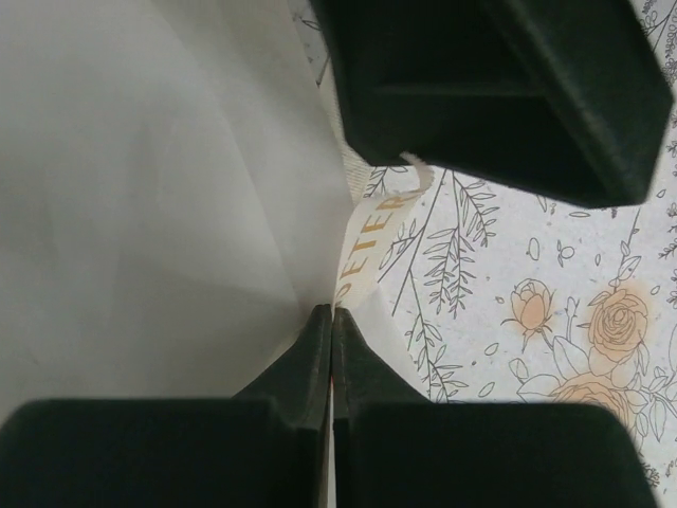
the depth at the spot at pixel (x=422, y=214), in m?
Around 0.156 meters.
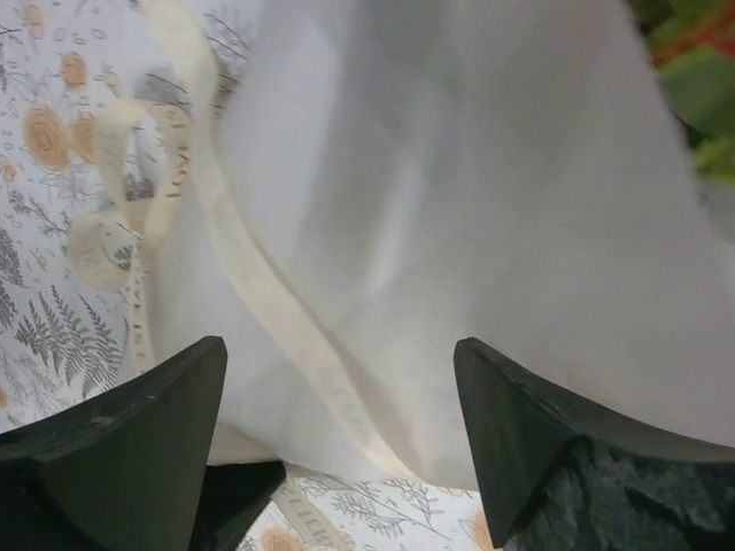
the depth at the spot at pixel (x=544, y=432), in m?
Around 0.084 meters.
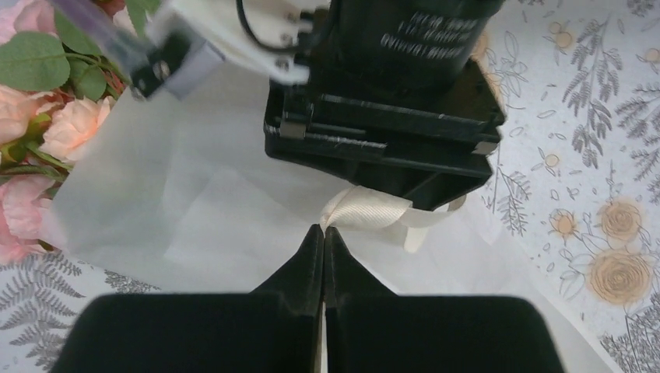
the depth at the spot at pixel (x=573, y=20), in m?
Around 0.244 meters.
